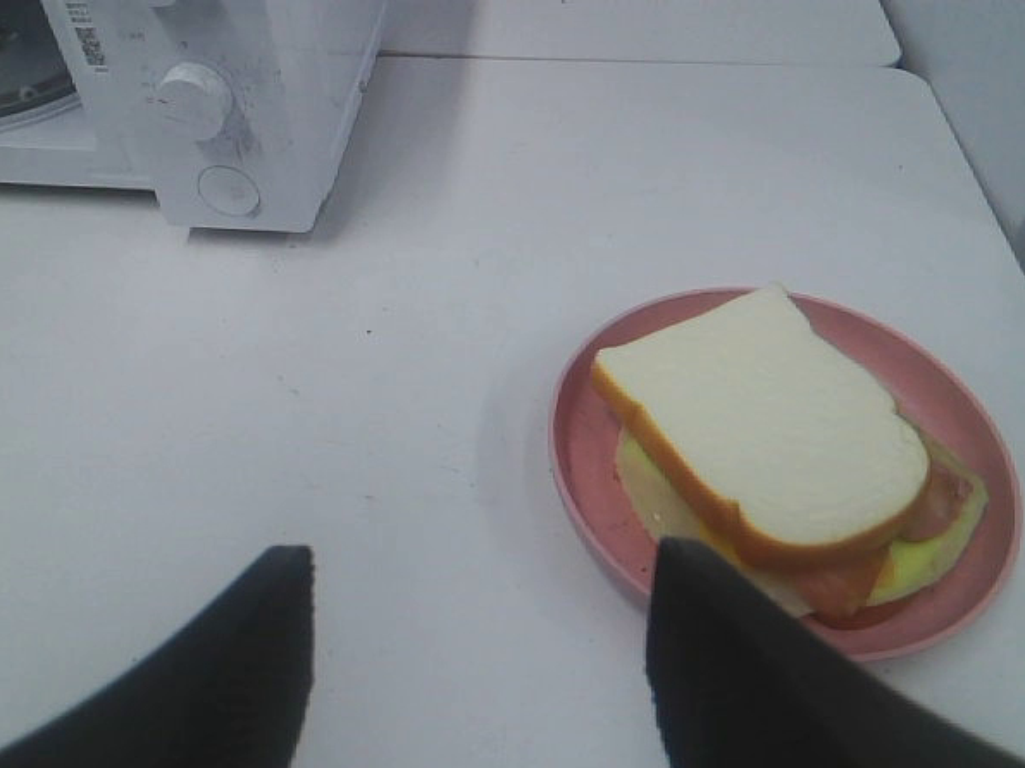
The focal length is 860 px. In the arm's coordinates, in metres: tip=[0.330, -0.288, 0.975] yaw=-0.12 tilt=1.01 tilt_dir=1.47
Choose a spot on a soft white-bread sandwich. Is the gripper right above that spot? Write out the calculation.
Soft white-bread sandwich: at (764, 450)
Going straight down, the gripper lands: below the picture
Error right in the picture ≈ 0.119 m
Error up in the picture ≈ 0.144 m
Picture right, in the arm's axes = (cos(yaw), sin(yaw)) = (cos(-0.12), sin(-0.12)) = (0.993, -0.120)
Picture up, in the arm's axes = (-sin(yaw), cos(yaw)) = (0.120, 0.993)
Move = error right × picture right + error up × picture up = 0.119 × (0.993, -0.120) + 0.144 × (0.120, 0.993) = (0.135, 0.129) m
New position = tip + move = (0.330, -0.288) + (0.135, 0.129) = (0.465, -0.159) m
Length of the move = √(0.135² + 0.129²) = 0.187 m
Lined up (within 0.02 m)? 0.187 ≥ 0.02, so no
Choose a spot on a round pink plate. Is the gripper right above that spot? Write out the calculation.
Round pink plate: at (593, 386)
Going straight down, the gripper lands: below the picture
Error right in the picture ≈ 0.056 m
Error up in the picture ≈ 0.197 m
Picture right, in the arm's axes = (cos(yaw), sin(yaw)) = (cos(-0.12), sin(-0.12)) = (0.993, -0.120)
Picture up, in the arm's axes = (-sin(yaw), cos(yaw)) = (0.120, 0.993)
Move = error right × picture right + error up × picture up = 0.056 × (0.993, -0.120) + 0.197 × (0.120, 0.993) = (0.079, 0.189) m
New position = tip + move = (0.330, -0.288) + (0.079, 0.189) = (0.409, -0.099) m
Length of the move = √(0.079² + 0.189²) = 0.205 m
Lined up (within 0.02 m)? 0.205 ≥ 0.02, so no
